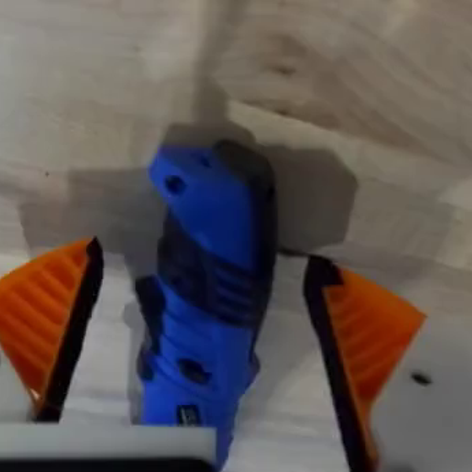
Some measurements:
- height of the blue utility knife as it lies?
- The blue utility knife stands 0.05 meters high.
